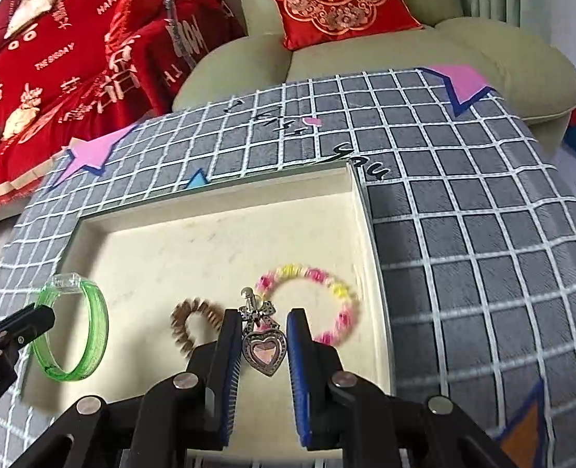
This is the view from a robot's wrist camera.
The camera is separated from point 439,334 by 0.19 meters.
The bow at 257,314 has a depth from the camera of 0.13 meters.
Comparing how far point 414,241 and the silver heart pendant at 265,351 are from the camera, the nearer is the silver heart pendant at 265,351.
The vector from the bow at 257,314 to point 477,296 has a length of 0.16 meters.
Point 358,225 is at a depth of 0.25 meters.
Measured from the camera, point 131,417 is 0.06 meters away.
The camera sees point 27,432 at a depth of 0.18 meters.
